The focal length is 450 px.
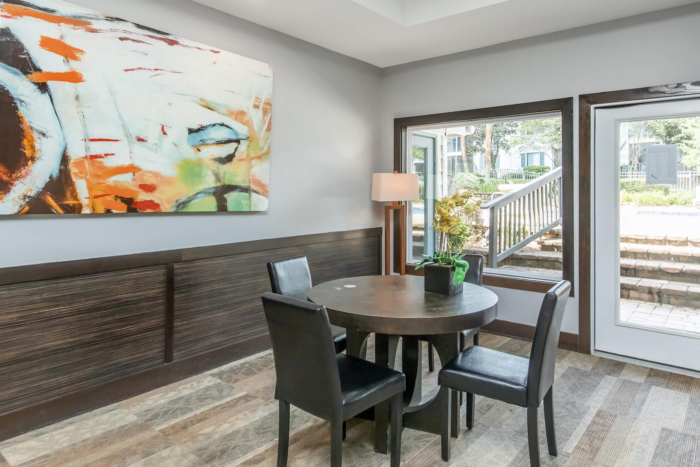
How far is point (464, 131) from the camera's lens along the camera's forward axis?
4508 millimetres

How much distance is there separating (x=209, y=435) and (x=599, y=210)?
3.27m

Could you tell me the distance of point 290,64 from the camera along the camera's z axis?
152 inches

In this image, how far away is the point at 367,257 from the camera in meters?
4.79

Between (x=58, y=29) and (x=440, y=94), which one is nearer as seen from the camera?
(x=58, y=29)

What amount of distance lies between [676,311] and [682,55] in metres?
1.86

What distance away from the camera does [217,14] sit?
3.28 metres

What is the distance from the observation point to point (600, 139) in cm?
360

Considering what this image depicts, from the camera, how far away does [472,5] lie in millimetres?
3238

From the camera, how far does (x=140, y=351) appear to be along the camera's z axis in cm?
291

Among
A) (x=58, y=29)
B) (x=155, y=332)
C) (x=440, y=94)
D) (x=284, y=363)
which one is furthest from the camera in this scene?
(x=440, y=94)

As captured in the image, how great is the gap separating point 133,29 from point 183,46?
345mm

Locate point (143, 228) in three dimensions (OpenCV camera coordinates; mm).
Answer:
(-1336, -33, 2910)

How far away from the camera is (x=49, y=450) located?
2248mm

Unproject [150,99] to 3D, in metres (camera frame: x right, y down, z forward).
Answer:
(-1.26, -0.85, 2.86)

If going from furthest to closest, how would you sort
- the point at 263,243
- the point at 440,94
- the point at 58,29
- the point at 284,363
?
the point at 440,94, the point at 263,243, the point at 58,29, the point at 284,363

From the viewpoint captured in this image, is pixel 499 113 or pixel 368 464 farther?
pixel 499 113

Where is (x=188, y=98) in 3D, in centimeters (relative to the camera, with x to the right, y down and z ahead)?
(-110, -92, 306)

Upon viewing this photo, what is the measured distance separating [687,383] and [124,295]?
377 cm

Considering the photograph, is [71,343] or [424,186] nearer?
[71,343]

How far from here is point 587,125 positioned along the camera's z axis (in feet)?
11.9

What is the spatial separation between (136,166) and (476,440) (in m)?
2.53

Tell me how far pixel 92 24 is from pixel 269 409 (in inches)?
96.0
